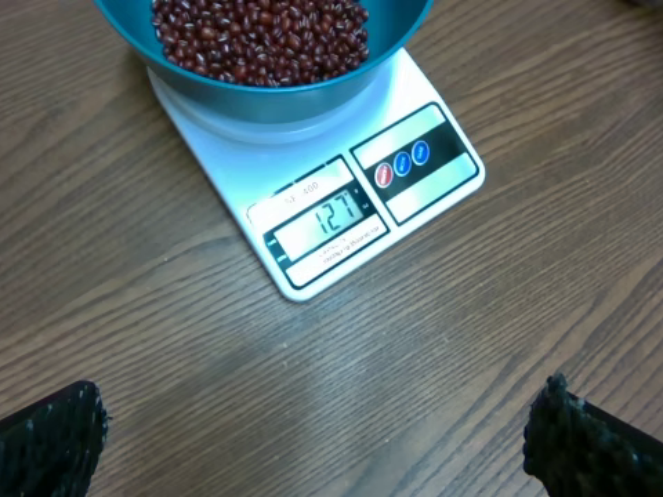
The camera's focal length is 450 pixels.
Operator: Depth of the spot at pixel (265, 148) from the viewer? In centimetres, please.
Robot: 26.5 cm
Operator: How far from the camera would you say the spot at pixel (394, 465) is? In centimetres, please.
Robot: 25.5 cm
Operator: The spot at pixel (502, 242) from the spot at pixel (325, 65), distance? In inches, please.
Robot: 6.2 in
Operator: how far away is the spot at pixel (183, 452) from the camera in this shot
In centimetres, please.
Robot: 24.3 cm
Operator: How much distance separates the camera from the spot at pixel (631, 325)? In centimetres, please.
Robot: 29.2 cm
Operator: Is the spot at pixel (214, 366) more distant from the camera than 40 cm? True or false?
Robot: false
